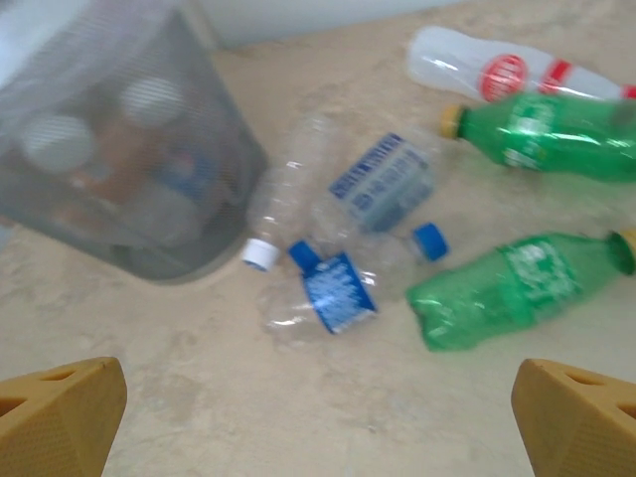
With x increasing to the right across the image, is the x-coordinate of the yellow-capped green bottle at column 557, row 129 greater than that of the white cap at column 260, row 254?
yes
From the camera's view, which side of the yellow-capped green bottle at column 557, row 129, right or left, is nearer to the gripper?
left
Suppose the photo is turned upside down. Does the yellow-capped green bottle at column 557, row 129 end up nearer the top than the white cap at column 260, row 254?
no
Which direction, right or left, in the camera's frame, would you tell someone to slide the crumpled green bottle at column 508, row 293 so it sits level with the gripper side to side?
left
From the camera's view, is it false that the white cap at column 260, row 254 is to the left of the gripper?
no
